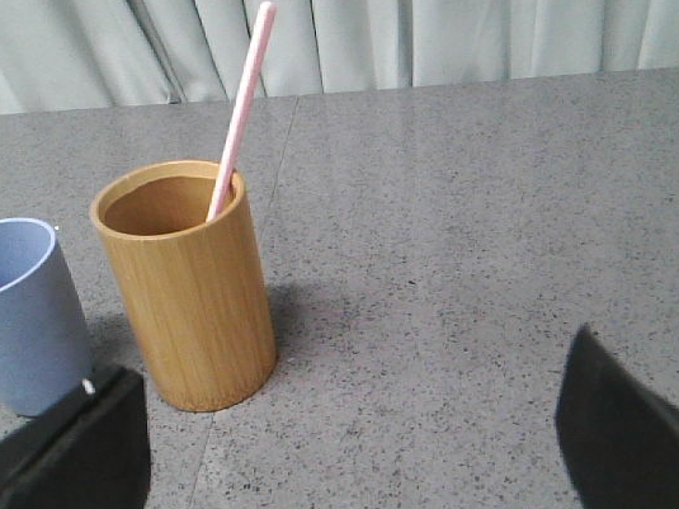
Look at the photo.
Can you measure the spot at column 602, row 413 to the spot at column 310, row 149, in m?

0.563

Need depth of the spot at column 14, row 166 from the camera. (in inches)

26.3

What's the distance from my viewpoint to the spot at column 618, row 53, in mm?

710

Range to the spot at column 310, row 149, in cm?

64.1

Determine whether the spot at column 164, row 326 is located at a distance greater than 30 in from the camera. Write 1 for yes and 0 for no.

0

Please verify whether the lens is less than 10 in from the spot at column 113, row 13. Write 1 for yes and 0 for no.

0

